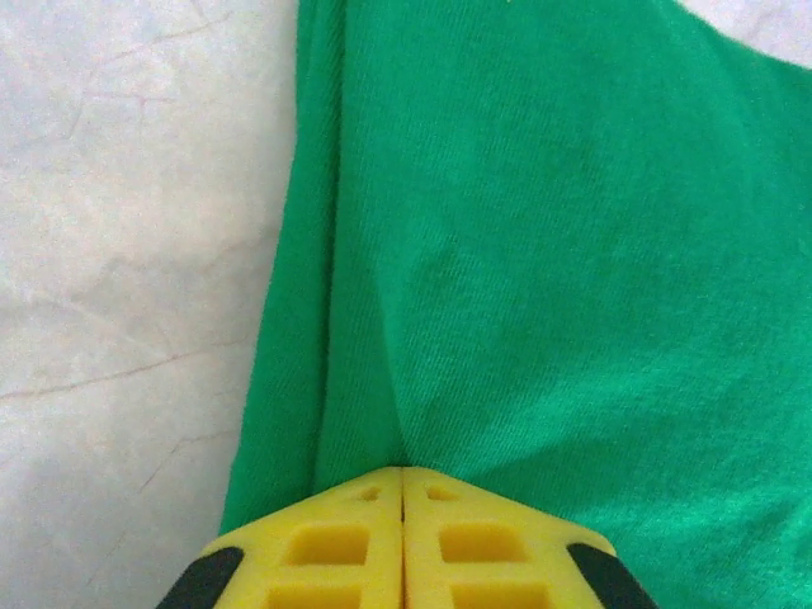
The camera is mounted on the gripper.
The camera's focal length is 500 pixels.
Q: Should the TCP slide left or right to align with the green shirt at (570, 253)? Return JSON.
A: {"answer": "right"}
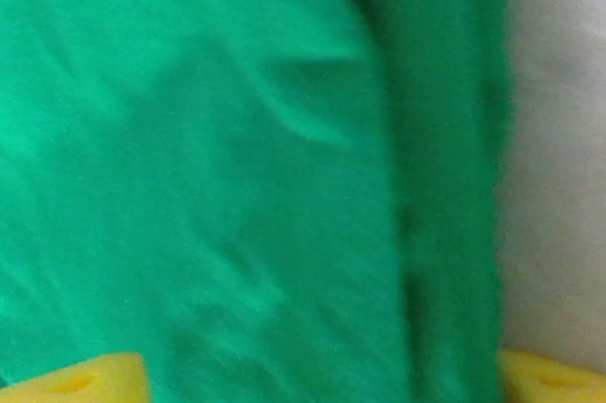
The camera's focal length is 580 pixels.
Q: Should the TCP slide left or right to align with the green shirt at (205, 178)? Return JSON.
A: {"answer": "left"}
